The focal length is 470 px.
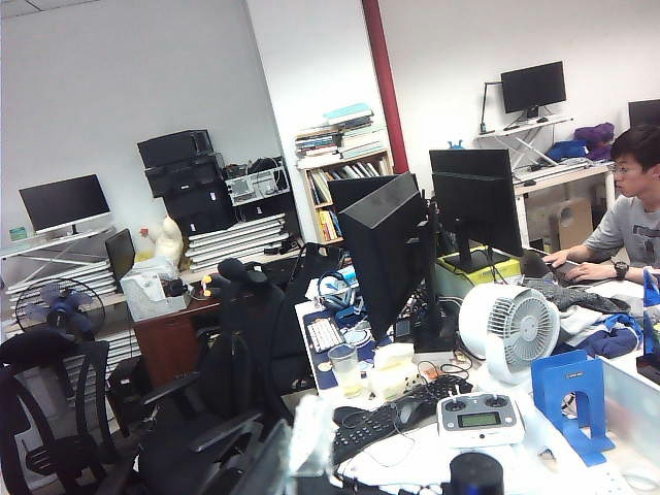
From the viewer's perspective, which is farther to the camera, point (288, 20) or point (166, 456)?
point (288, 20)

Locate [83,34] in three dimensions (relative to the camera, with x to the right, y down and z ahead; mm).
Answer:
(-1720, -1438, 3198)

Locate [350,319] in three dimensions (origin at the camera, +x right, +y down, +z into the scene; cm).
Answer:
(5.8, 30.2, 193.4)

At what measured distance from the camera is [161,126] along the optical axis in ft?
11.06

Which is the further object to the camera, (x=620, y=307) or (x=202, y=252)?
(x=202, y=252)

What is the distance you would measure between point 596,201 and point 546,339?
291.2cm

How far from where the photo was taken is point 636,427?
0.93m

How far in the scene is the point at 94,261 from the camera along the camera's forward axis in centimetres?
333.4

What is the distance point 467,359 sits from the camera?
1.42 m

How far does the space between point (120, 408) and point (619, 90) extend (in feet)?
14.13

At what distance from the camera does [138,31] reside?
324.9 cm

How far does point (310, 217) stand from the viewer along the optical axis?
3441 mm

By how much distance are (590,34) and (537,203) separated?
4.673 feet

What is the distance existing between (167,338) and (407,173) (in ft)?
6.28

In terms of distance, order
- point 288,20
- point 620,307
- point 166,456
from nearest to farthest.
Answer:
point 620,307 → point 166,456 → point 288,20

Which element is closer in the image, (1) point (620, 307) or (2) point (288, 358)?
(1) point (620, 307)

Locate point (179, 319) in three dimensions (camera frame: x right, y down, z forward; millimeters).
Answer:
(-938, 440, 2825)

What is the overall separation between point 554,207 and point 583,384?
9.022ft

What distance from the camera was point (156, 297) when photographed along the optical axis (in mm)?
2884

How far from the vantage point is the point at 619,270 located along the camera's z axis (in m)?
1.75

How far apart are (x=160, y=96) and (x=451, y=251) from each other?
2423 millimetres

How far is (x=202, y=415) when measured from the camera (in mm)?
1998

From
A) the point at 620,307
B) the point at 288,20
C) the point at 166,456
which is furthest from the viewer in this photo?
the point at 288,20
